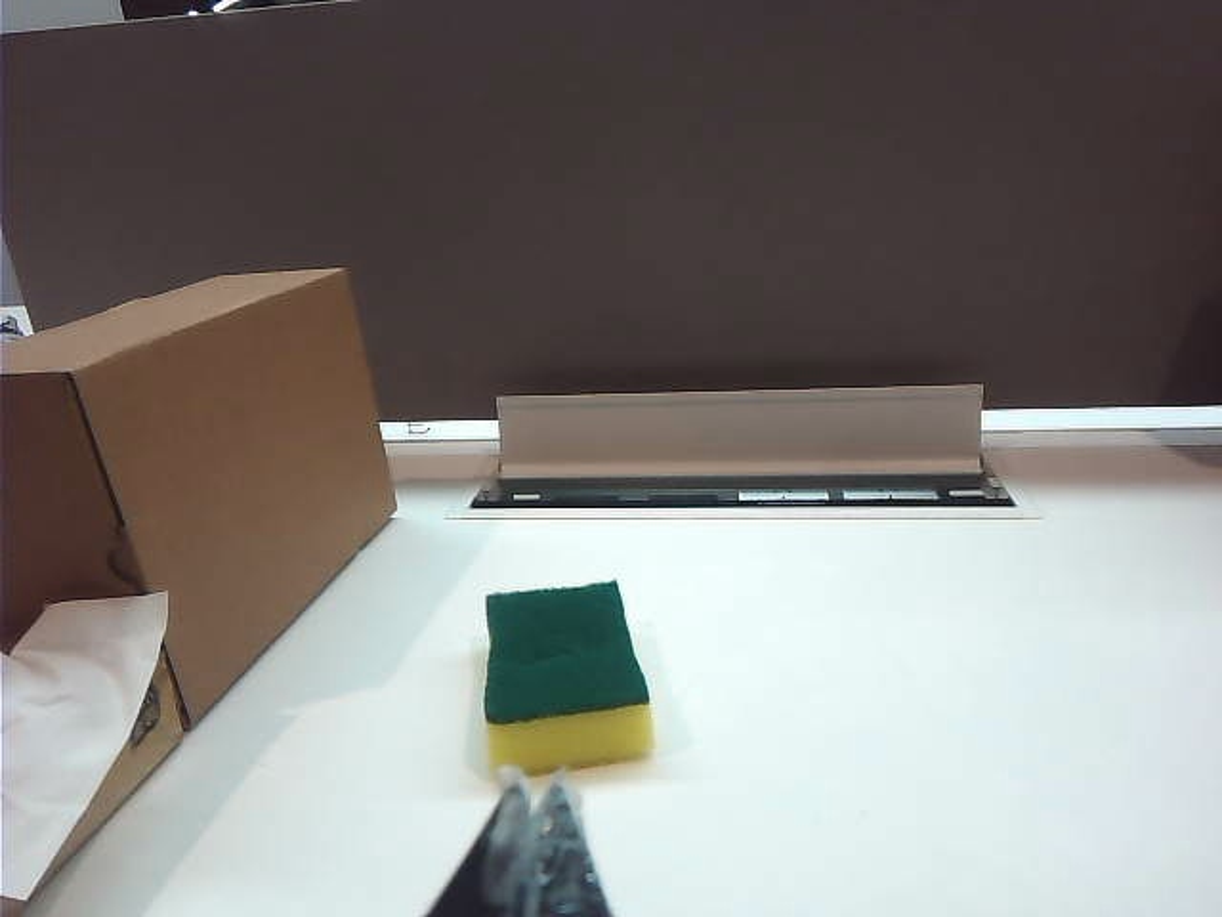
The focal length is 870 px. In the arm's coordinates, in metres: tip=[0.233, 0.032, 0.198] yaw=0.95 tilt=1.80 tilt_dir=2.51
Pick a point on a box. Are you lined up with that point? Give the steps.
Box: pixel (209, 461)
Going straight down, the gripper lands: below the picture
Gap right in the picture ~ -0.200 m
Gap up in the picture ~ 0.314 m
Picture right, in the arm's axes = (cos(yaw), sin(yaw)) = (cos(0.95), sin(0.95)) = (0.582, 0.813)
Picture up, in the arm's axes = (-sin(yaw), cos(yaw)) = (-0.813, 0.582)
Move = gap right * picture right + gap up * picture up = -0.200 * (0.582, 0.813) + 0.314 * (-0.813, 0.582) = (-0.372, 0.020) m
New position = tip + move = (0.233, 0.032) + (-0.372, 0.020) = (-0.139, 0.052) m
Distance to move = sqrt((-0.372)**2 + 0.020**2) = 0.373 m
Lined up (within 0.02 m)? 0.373 >= 0.02, so no
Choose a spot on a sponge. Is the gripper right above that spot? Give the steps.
Sponge: pixel (566, 675)
Going straight down, the gripper lands: below the picture
Gap right in the picture ~ -0.029 m
Gap up in the picture ~ 0.251 m
Picture right, in the arm's axes = (cos(yaw), sin(yaw)) = (cos(0.95), sin(0.95)) = (0.582, 0.813)
Picture up, in the arm's axes = (-sin(yaw), cos(yaw)) = (-0.813, 0.582)
Move = gap right * picture right + gap up * picture up = -0.029 * (0.582, 0.813) + 0.251 * (-0.813, 0.582) = (-0.221, 0.123) m
New position = tip + move = (0.233, 0.032) + (-0.221, 0.123) = (0.012, 0.155) m
Distance to move = sqrt((-0.221)**2 + 0.123**2) = 0.253 m
Lined up (within 0.02 m)? 0.253 >= 0.02, so no
